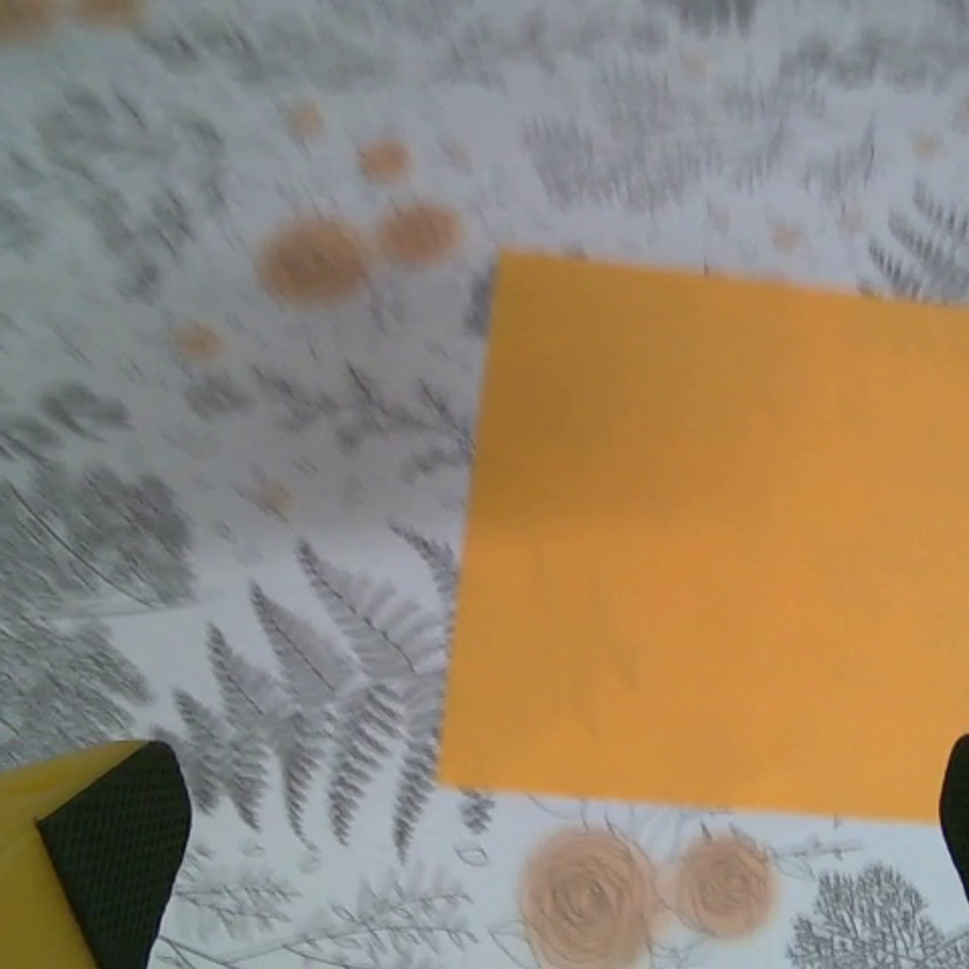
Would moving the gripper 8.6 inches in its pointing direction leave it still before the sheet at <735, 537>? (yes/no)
No
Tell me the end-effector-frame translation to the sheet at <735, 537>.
Right by 6.2 centimetres, down by 6.3 centimetres and forward by 17.0 centimetres
